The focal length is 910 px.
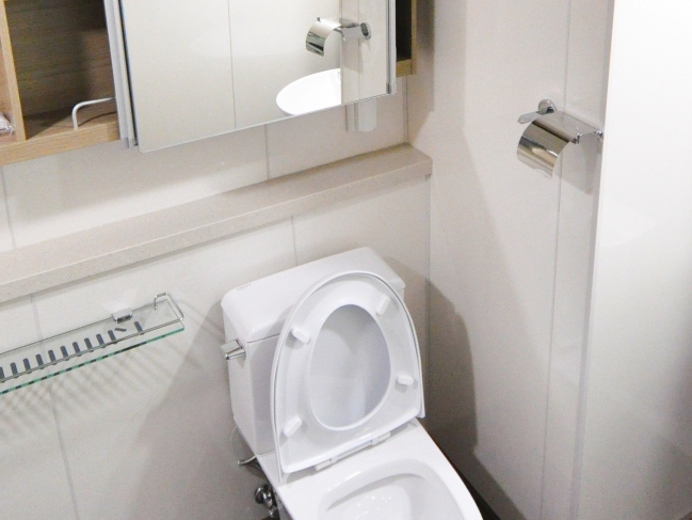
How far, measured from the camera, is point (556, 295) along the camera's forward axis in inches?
73.1

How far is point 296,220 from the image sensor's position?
202 centimetres

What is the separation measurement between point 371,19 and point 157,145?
52 centimetres

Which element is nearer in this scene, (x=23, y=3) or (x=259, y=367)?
(x=23, y=3)

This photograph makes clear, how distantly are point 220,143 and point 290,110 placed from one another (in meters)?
0.17

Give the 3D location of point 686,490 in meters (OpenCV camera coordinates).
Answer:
(0.84, 0.57, 2.28)

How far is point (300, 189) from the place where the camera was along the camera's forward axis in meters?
2.01

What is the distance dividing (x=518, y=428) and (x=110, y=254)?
101 centimetres

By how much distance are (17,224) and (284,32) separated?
2.13ft

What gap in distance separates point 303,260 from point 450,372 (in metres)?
0.53

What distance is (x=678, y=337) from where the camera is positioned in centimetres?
201

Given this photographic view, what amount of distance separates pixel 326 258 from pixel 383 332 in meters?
0.21

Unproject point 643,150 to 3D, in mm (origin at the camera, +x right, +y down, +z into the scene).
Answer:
(557, -206, 1691)

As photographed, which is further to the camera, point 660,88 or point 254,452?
point 254,452

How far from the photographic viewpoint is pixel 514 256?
1946 mm

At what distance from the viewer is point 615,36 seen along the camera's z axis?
153 cm

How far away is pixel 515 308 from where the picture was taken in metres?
1.99

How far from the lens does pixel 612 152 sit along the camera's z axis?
64.6 inches

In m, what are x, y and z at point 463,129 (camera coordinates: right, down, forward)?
(0.26, -0.29, 1.98)

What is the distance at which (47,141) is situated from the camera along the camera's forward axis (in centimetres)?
160
